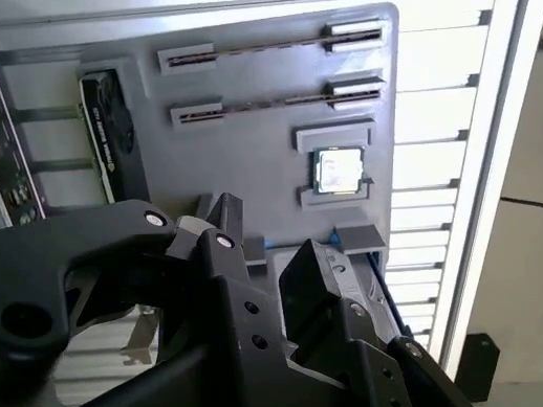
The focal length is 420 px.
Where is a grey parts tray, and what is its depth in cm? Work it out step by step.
Location: (237, 105)
Opposite edges: (236, 24), (267, 247)
Size in the image = √((267 − 236)² + (247 − 24)²) = 225 px
Real size ≈ 17.0 cm
Depth = focal length × real size / size in the image = 420 × 17.0 / 225 = 31.7 cm
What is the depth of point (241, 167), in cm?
32.1
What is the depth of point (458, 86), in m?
0.30
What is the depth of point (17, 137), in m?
0.30
